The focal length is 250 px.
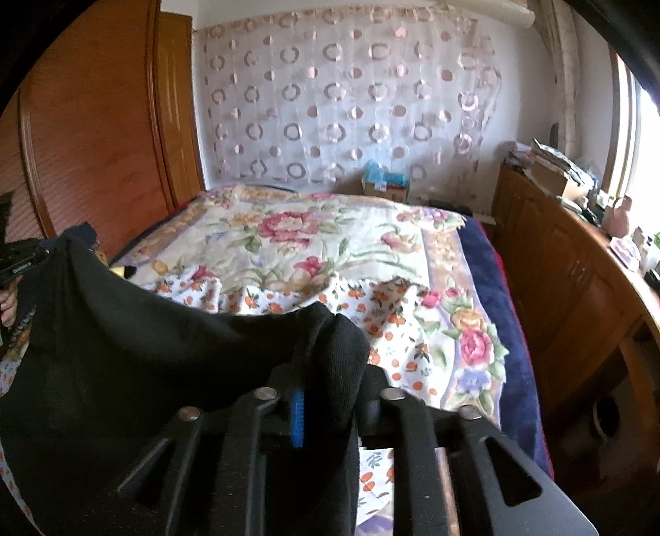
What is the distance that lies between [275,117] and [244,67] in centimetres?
50.7

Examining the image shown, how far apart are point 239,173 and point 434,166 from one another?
1555 millimetres

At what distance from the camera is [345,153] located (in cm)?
178.0

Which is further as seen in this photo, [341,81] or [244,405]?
[341,81]

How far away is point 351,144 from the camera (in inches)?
67.78

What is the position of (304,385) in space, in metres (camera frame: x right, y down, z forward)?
(-0.010, 0.036, 0.086)

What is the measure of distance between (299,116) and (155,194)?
1159 mm

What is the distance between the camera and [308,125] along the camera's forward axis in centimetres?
166.5

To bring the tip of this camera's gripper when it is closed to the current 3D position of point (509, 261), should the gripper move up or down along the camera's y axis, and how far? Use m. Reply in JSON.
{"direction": "up", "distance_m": 0.165}

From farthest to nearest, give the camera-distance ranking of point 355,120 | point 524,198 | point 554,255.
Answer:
point 355,120
point 524,198
point 554,255

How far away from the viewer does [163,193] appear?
1.067 m

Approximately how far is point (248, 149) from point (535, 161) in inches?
80.62

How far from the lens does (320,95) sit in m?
1.500

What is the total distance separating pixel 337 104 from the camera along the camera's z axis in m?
1.530

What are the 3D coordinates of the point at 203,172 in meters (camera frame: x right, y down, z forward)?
(-1.125, -0.959, 1.968)

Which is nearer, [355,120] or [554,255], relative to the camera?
[554,255]

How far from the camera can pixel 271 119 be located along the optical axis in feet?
5.446

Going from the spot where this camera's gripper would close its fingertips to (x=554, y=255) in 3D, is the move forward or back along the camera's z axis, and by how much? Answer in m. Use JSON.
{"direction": "forward", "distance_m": 0.828}

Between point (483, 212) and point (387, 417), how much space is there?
86.18 inches

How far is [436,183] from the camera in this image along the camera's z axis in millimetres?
1764

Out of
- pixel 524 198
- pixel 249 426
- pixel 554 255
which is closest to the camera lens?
pixel 249 426

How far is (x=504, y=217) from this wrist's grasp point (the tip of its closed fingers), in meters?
1.869

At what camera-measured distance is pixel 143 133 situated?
810 millimetres

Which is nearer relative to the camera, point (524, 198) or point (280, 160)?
point (524, 198)

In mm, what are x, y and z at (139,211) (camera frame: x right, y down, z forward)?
(-881, -320, 934)

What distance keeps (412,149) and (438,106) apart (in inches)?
15.50

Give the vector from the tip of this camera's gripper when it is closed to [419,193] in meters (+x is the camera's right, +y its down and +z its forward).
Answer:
(0.648, -0.687, 1.678)
